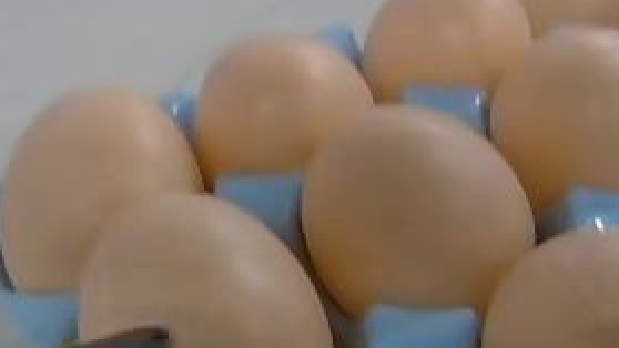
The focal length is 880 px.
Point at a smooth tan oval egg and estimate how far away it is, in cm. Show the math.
Position in the image: (103, 149)
Edges: (0, 245), (168, 115)
Apparent size = √((168 − 0)² + (245 − 115)²) = 212 px
True size ≈ 4.0 cm
Depth = focal length × true size / apparent size = 880 × 4.0 / 212 = 16.6 cm
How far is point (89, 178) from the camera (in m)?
0.156
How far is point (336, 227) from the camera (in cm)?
14.7
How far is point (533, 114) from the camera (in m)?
0.161
